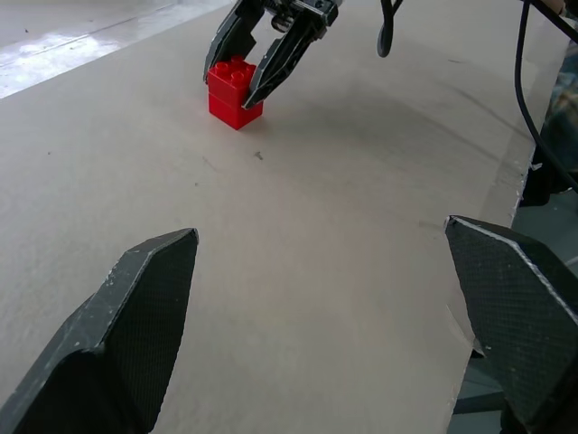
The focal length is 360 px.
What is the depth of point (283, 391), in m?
0.155
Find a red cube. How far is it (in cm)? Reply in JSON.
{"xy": [233, 89], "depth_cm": 24.7}
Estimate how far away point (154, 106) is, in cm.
26.0
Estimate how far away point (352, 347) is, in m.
0.173
